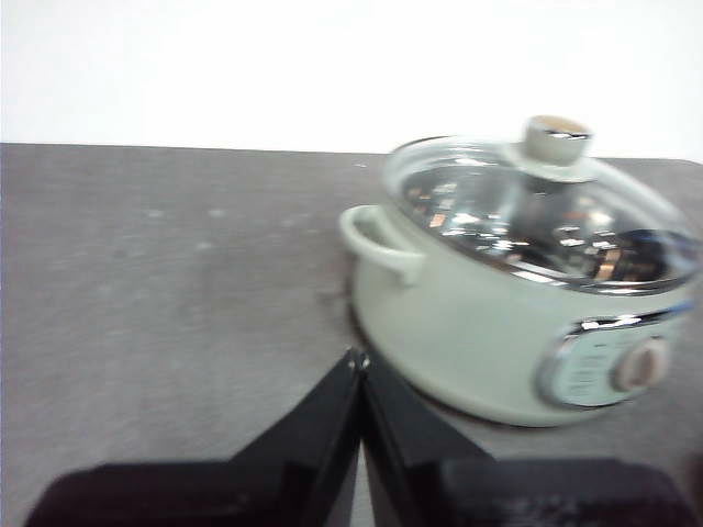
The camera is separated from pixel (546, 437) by 36.6 cm.
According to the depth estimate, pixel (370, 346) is 41.8 cm from the camera.
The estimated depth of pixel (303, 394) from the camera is 36.4 cm.
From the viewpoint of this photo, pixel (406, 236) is 33.1 cm away.
